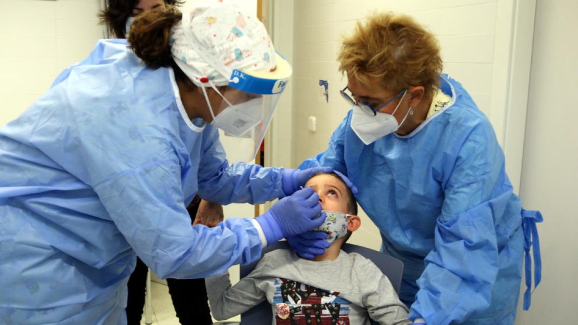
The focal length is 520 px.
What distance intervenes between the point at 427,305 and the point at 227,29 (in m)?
0.88

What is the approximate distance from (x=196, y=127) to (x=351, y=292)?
0.70m

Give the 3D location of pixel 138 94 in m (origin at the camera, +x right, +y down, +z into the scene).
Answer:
(-0.36, -0.16, 1.23)

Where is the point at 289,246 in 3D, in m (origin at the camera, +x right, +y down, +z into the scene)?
(0.00, 0.29, 1.80)

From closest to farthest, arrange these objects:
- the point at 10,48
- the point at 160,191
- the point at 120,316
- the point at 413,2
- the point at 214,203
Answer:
1. the point at 160,191
2. the point at 120,316
3. the point at 214,203
4. the point at 413,2
5. the point at 10,48

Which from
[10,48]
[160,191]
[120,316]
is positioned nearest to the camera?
[160,191]

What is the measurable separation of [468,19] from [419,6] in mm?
407

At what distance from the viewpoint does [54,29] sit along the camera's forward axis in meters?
3.62

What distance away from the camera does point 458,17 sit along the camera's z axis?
232 cm

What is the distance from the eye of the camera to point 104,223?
1.27 meters

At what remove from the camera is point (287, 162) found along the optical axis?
4.55 m

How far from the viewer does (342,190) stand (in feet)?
5.78

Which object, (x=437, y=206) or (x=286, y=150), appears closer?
(x=437, y=206)

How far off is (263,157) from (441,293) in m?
3.34

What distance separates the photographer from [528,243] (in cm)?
171

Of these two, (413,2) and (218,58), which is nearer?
(218,58)

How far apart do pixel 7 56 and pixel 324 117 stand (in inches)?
88.7

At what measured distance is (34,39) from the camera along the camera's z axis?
3.62 metres

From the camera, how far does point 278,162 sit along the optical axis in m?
4.54

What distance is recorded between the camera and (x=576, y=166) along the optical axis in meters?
1.96

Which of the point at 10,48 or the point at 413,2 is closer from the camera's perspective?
the point at 413,2

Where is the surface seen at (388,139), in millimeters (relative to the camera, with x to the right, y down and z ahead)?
(319, -74, 1654)

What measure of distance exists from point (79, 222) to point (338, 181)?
850 millimetres
